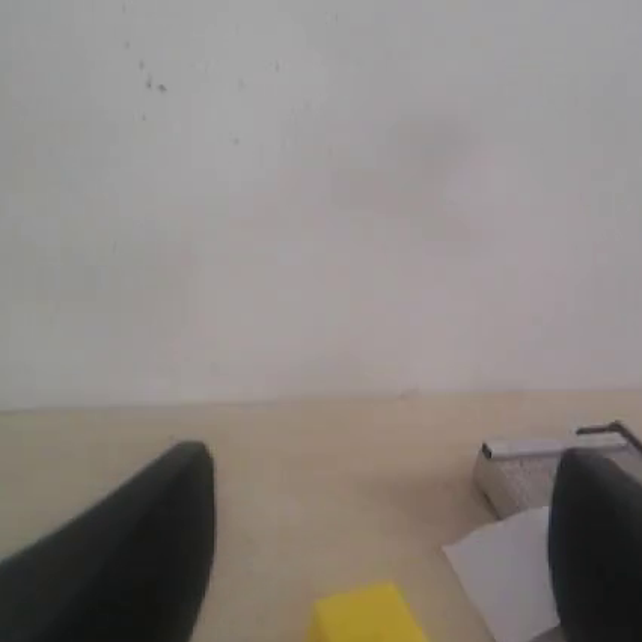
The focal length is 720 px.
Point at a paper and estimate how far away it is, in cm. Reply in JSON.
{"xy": [499, 561], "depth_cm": 61.0}
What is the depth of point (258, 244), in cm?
67.7
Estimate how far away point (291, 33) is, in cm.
59.2
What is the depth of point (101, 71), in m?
0.56
